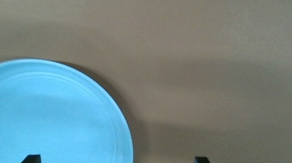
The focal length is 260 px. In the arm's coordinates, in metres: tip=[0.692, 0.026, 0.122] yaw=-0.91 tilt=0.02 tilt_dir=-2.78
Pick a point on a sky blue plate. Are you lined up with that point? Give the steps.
Sky blue plate: pixel (36, 138)
Spot straight below the gripper: (127, 108)
Gap right in the picture: about -0.099 m
Gap up in the picture: about -0.031 m
Picture right, in the arm's axes = (cos(yaw), sin(yaw)) = (cos(-0.91), sin(-0.91)) = (0.614, -0.790)
Picture up, in the arm's axes = (-sin(yaw), cos(yaw)) = (0.790, 0.614)
Move = gap right * picture right + gap up * picture up = -0.099 * (0.614, -0.790) + (-0.031) * (0.790, 0.614) = (-0.085, 0.059) m
New position = tip + move = (0.692, 0.026) + (-0.085, 0.059) = (0.607, 0.085) m
Length of the move = sqrt((-0.085)^2 + 0.059^2) = 0.103 m
Lined up (within 0.02 m)? 0.103 >= 0.02, so no
